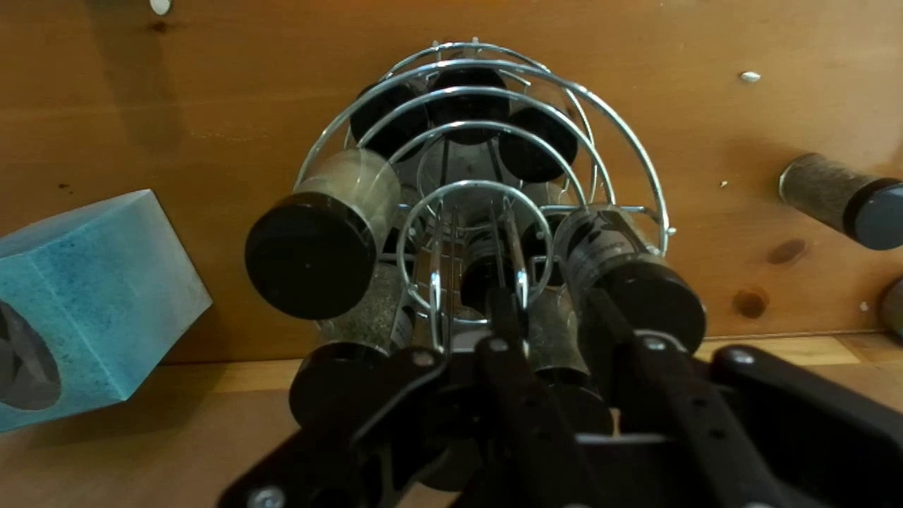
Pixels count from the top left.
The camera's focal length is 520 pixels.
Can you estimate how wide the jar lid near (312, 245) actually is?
4.3 centimeters
